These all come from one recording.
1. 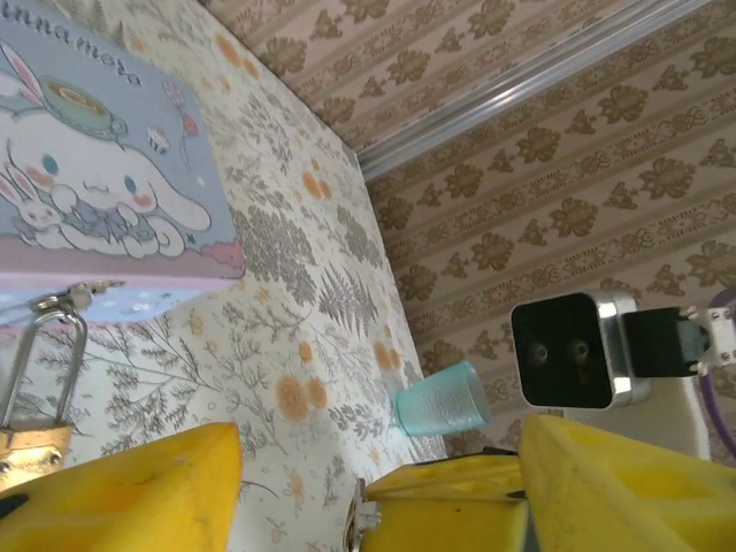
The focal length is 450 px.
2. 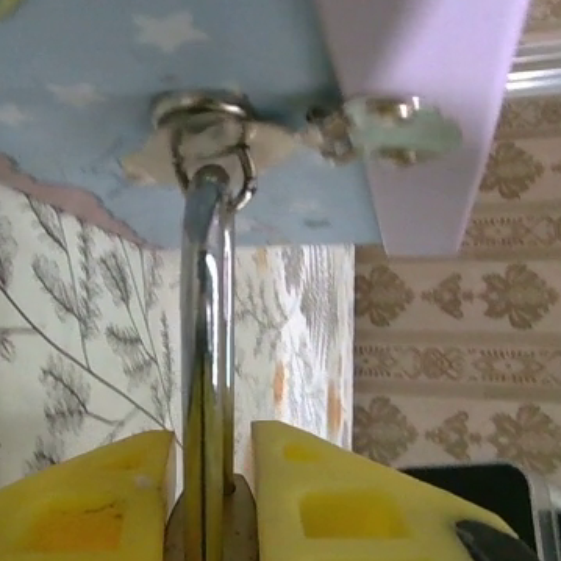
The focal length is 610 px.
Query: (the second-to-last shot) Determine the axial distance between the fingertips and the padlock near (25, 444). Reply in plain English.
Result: Around 5.8 centimeters forward.
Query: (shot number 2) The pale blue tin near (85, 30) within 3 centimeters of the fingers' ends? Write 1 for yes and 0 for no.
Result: 0
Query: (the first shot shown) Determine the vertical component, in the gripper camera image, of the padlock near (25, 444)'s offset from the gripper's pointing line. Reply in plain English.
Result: 6.3 centimeters down relative to the gripper axis.
